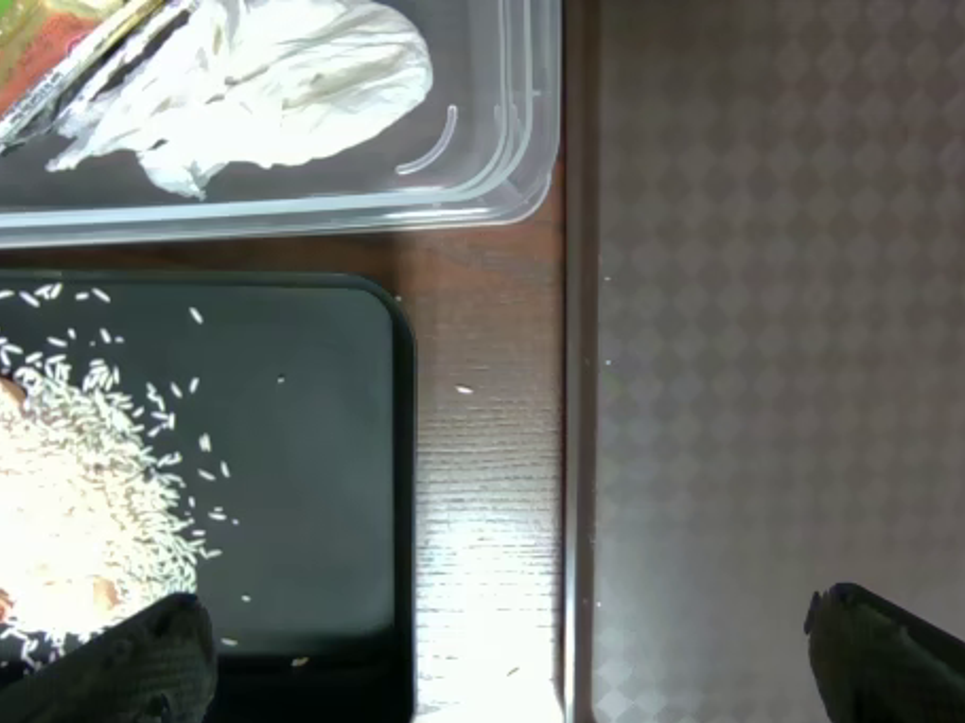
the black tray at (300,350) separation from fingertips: 18.8 centimetres.
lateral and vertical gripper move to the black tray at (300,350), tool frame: Left 7.7 centimetres; down 3.2 centimetres.
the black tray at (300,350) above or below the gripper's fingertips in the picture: Above.
